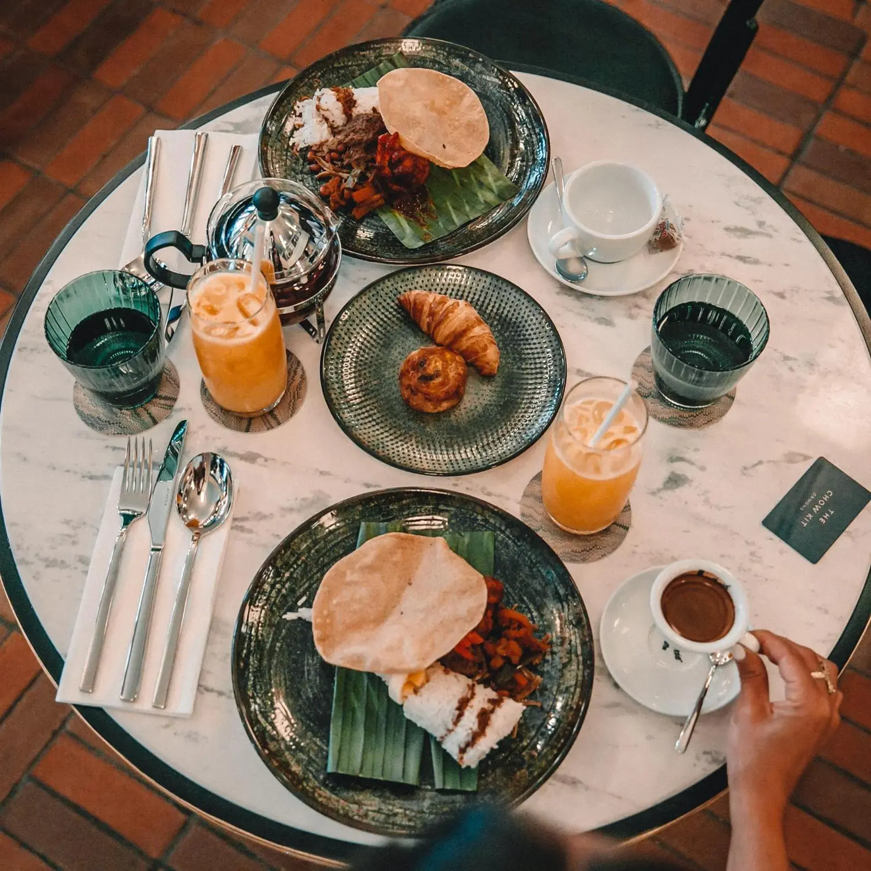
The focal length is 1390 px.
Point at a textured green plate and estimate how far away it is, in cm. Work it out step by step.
Position in the image: (307, 679)
Edge pixels: (234, 684), (592, 640)
Size in the image = √((592 - 234)² + (684 - 640)²) = 361 px
True size ≈ 26.7 cm
Distance = focal length · true size / size in the image = 1390 · 26.7 / 361 = 102.8 cm
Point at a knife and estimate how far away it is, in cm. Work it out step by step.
Position in the image: (155, 557)
Edge pixels: (126, 700), (184, 420)
Size in the image = √((184 - 126)² + (700 - 420)²) = 286 px
True size ≈ 22.2 cm
Distance = focal length · true size / size in the image = 1390 · 22.2 / 286 = 107.9 cm
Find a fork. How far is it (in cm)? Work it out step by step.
Position in the image: (129, 513)
Edge pixels: (85, 691), (144, 440)
Size in the image = √((144 - 85)² + (691 - 440)²) = 258 px
True size ≈ 20.3 cm
Distance = focal length · true size / size in the image = 1390 · 20.3 / 258 = 109.4 cm
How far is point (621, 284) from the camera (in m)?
1.205
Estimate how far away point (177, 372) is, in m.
1.167
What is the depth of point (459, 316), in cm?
114.3
